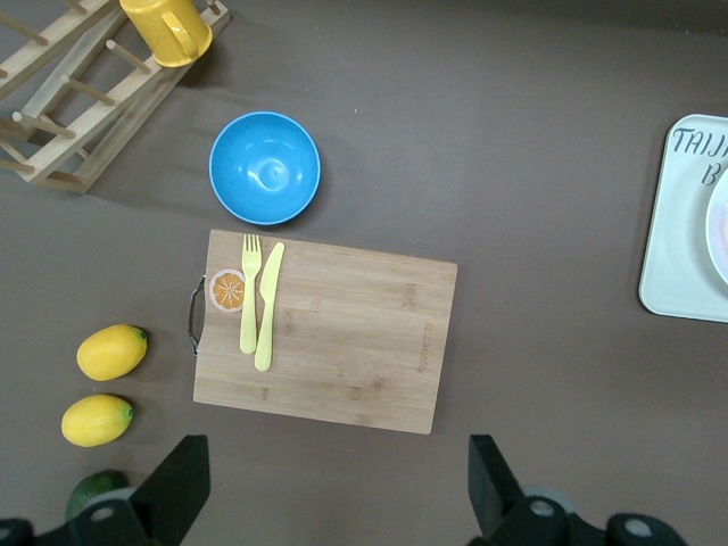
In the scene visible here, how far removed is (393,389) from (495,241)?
0.244 metres

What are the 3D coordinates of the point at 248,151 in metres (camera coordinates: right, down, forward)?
(-0.152, -0.160, 0.561)

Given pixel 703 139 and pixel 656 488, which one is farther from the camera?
pixel 656 488

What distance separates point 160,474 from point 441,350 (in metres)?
0.501

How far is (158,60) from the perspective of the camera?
0.506 m

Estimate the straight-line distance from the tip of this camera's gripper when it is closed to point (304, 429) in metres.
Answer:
0.483

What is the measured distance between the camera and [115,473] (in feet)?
2.011

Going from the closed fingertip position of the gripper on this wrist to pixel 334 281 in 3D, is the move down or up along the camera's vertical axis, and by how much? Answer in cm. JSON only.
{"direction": "up", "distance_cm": 5.7}

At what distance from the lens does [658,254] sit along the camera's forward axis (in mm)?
593

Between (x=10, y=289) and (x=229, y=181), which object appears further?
(x=10, y=289)

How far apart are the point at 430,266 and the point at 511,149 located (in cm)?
18.9

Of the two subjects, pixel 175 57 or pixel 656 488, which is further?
pixel 656 488

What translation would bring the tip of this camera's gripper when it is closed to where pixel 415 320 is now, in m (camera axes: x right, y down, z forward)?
(0.075, -0.005, 0.427)

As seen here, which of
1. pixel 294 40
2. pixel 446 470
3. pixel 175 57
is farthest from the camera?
pixel 446 470

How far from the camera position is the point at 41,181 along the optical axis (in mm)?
505

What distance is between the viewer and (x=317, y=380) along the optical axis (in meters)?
0.600

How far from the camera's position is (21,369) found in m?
0.608

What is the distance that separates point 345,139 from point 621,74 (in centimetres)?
37.4

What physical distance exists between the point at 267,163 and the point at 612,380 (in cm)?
55.6

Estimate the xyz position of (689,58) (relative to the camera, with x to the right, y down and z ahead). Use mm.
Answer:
(422, -287, 574)

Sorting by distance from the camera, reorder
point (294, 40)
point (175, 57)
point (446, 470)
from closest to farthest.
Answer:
point (175, 57)
point (294, 40)
point (446, 470)

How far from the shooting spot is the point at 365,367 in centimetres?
59.8

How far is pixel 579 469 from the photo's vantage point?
622mm

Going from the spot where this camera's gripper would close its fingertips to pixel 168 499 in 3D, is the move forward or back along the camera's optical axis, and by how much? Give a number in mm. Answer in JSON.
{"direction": "back", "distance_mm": 44}

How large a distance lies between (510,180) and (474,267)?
0.126m

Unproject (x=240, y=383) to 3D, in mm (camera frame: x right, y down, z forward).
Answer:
(-174, 145, 601)

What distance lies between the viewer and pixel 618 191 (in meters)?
0.589
